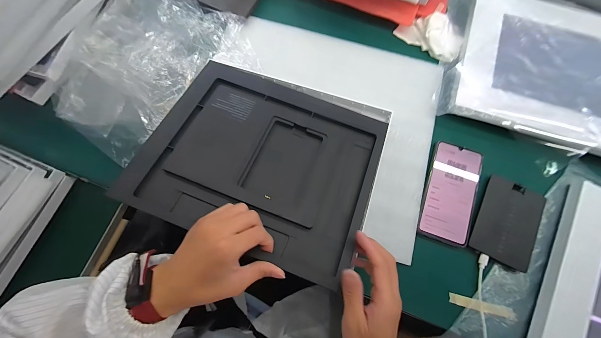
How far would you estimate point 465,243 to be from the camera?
36.7 centimetres

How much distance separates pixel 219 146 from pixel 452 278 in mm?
372

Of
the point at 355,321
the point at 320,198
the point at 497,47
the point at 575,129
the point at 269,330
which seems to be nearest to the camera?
the point at 355,321

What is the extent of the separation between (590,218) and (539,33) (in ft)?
0.996

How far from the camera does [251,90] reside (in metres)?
0.396

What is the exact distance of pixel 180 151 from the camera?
342 mm

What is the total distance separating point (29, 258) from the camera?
0.391 m

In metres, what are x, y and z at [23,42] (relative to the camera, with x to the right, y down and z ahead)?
(-0.374, -0.170, 0.349)

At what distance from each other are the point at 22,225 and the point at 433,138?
602 millimetres

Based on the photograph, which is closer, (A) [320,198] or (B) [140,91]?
(A) [320,198]

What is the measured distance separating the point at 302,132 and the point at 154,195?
0.208 meters

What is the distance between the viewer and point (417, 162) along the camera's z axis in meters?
0.391

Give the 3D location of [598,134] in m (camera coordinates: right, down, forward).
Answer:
(0.427, -0.049, 0.370)

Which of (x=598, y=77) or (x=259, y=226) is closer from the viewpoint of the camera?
(x=259, y=226)

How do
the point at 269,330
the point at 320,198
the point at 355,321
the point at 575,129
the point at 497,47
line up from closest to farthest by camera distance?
the point at 355,321 < the point at 320,198 < the point at 575,129 < the point at 497,47 < the point at 269,330

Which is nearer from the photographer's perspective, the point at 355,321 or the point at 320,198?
the point at 355,321

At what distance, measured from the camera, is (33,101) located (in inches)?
15.96

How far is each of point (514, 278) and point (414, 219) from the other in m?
0.154

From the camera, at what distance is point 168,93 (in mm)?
399

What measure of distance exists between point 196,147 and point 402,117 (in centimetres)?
31.3

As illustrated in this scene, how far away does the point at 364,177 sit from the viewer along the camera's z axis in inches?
13.86

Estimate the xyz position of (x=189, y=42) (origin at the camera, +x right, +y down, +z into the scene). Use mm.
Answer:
(-178, -204, 417)

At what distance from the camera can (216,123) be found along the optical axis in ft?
1.191
